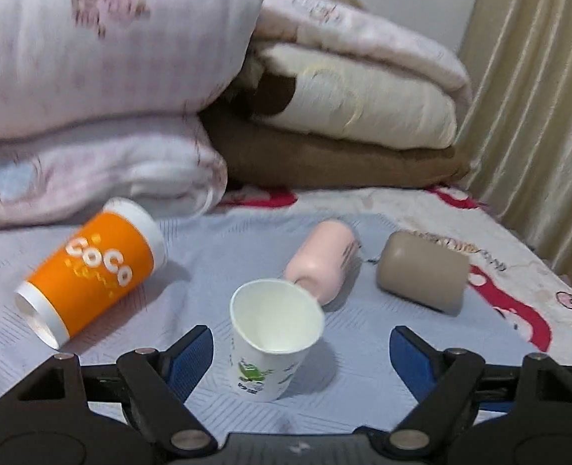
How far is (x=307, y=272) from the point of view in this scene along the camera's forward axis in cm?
36.7

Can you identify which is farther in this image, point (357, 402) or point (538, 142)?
point (538, 142)

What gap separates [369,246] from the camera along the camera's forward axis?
1.741 feet

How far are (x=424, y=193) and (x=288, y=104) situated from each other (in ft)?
1.37

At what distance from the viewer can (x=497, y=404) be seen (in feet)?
0.28

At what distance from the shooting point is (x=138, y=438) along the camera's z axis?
57 mm

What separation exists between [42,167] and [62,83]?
0.325ft

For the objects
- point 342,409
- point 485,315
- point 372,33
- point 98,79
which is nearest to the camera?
point 342,409

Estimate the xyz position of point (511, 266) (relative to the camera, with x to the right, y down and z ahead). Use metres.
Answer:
(0.461, 0.067, 0.661)

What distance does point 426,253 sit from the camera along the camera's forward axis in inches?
16.36

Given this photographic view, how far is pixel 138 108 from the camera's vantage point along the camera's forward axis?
0.40 metres

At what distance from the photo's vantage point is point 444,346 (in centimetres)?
38.2

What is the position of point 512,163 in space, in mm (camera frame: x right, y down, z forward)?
(773, -244, 1089)

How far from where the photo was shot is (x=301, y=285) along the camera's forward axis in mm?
372

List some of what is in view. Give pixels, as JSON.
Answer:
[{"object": "bed", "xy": [394, 376]}]

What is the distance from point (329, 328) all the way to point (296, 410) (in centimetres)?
10.8

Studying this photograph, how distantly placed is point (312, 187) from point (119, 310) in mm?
451

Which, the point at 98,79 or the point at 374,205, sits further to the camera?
the point at 374,205
